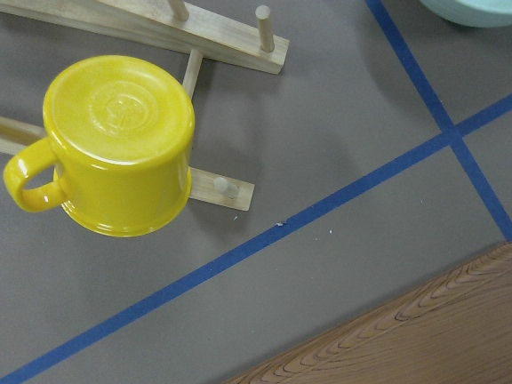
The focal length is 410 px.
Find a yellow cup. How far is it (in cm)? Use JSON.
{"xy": [119, 120], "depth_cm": 18.6}
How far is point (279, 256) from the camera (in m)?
0.286
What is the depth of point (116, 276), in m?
0.288
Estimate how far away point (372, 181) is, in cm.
28.8
